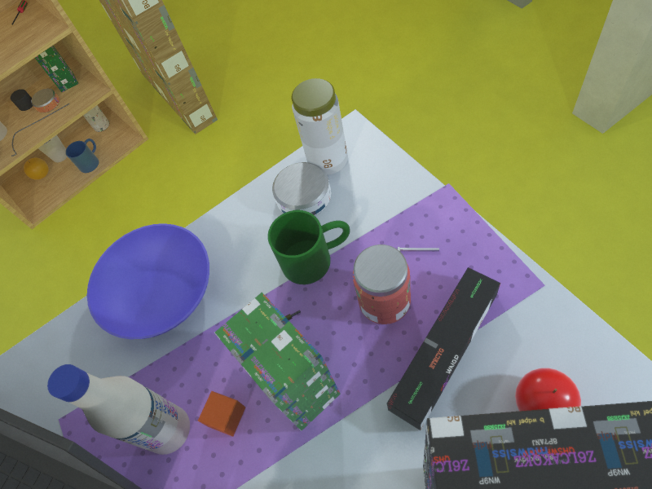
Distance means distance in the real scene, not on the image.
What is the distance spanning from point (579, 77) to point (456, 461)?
1907mm

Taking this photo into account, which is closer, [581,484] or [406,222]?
[581,484]

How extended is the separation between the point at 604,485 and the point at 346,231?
0.446m

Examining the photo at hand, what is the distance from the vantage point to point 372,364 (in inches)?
26.82

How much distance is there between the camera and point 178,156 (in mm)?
2016

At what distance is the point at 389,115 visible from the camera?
1.962 meters

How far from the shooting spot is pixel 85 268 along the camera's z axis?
72.01 inches

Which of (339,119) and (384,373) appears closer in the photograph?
(384,373)

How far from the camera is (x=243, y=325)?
56.2cm

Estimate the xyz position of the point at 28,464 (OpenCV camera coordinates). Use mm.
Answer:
(-370, 275, 671)

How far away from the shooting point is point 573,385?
586 mm

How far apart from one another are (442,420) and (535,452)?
0.062m

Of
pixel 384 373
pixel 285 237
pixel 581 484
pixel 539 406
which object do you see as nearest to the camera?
pixel 581 484

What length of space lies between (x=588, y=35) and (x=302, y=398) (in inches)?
78.27

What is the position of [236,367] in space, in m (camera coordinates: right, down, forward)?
(-0.117, 0.161, 0.706)

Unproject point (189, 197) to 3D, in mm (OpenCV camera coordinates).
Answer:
(-485, -166, 1913)

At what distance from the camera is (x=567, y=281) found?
1.560m

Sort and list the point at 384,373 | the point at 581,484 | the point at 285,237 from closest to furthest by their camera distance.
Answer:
1. the point at 581,484
2. the point at 384,373
3. the point at 285,237

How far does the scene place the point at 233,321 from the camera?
0.566 meters

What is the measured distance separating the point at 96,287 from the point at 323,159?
1.221 feet

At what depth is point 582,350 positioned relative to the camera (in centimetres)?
65.3

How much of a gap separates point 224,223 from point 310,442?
34.8cm

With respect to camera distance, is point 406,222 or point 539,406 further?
point 406,222
